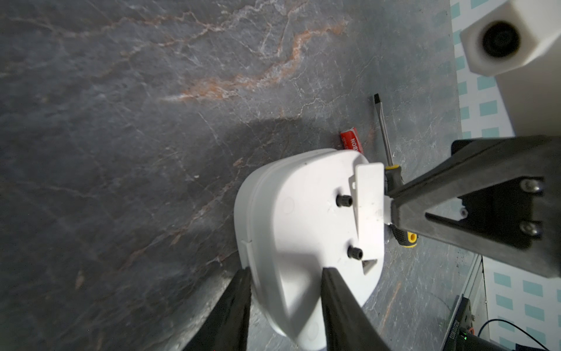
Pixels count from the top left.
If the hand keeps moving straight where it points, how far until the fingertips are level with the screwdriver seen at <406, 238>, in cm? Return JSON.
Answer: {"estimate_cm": 9.2}
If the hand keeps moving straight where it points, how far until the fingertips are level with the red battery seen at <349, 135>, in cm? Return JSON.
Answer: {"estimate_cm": 10.1}
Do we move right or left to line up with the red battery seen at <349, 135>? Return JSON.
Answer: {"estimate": "right"}
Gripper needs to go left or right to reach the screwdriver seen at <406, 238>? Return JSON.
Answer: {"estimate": "right"}
